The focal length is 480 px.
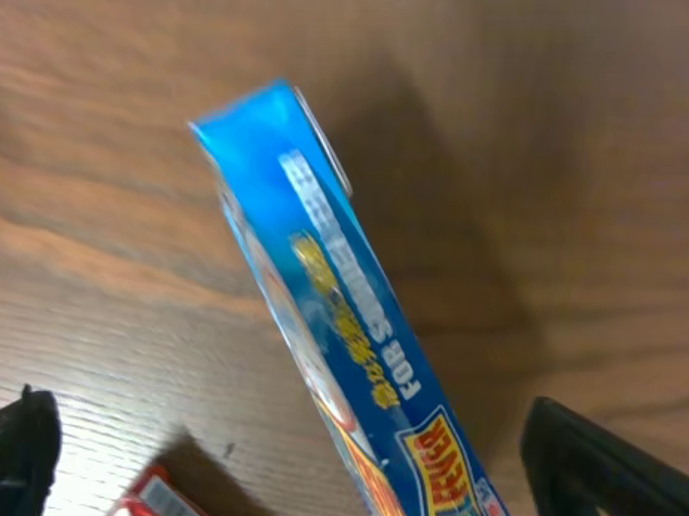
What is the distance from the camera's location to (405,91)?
0.221 metres

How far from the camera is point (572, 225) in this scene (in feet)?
0.738

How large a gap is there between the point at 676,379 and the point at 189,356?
0.210 metres

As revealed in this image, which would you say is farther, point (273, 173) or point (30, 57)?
point (30, 57)

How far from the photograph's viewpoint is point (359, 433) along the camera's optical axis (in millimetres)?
111

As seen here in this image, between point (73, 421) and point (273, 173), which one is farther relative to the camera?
point (73, 421)

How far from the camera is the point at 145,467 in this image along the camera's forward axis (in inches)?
7.64

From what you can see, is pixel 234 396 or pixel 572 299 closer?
pixel 234 396

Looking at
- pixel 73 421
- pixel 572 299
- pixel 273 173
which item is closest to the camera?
pixel 273 173

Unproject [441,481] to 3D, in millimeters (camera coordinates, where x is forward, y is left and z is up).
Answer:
(108, -21, -49)

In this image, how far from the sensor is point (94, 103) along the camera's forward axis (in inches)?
8.03

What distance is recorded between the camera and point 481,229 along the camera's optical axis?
0.220 m

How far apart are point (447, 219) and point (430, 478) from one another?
13.1cm

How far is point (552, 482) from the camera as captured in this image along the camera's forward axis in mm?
90

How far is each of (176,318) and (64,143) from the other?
0.093 m

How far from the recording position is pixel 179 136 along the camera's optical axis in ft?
0.680

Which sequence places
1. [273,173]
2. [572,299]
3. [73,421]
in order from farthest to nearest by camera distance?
1. [572,299]
2. [73,421]
3. [273,173]

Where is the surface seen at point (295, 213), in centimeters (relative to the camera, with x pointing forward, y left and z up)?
(10.6, 1.1, 1.0)

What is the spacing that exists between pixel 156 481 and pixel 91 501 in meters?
0.031

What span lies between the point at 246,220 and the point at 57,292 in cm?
13.1

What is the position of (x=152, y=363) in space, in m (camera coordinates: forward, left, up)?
(0.198, 0.082, -0.045)

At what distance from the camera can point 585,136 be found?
0.753ft

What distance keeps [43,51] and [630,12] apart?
0.886 ft
